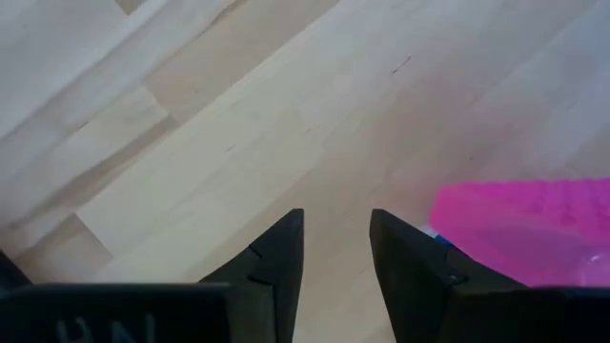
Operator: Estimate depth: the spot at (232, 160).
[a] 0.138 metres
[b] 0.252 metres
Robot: b
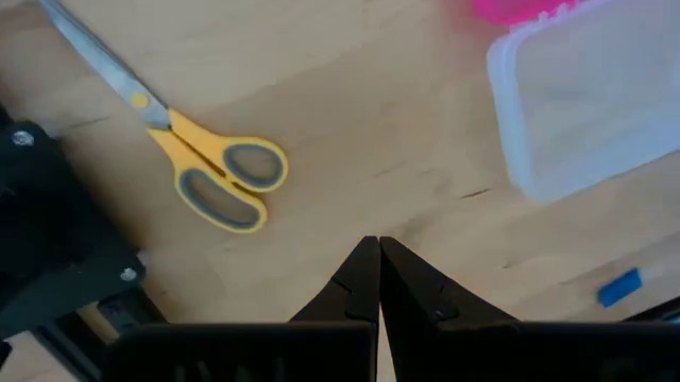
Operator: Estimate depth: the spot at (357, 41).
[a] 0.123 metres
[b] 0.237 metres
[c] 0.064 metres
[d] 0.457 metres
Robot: b
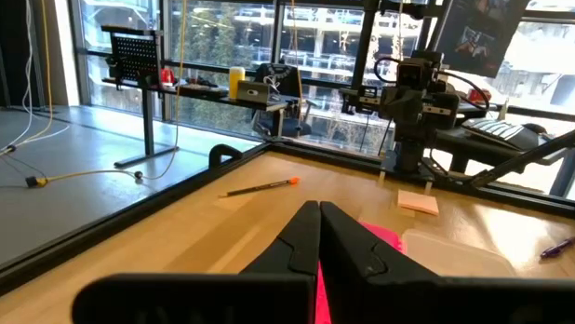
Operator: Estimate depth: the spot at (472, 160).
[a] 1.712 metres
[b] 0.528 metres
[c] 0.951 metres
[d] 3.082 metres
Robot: c
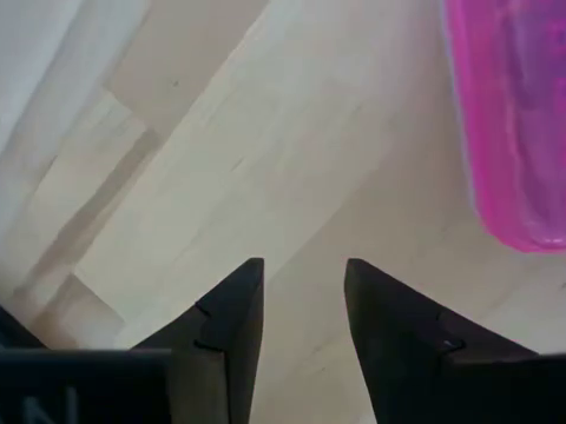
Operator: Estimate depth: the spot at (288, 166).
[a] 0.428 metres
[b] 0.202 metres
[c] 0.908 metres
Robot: b
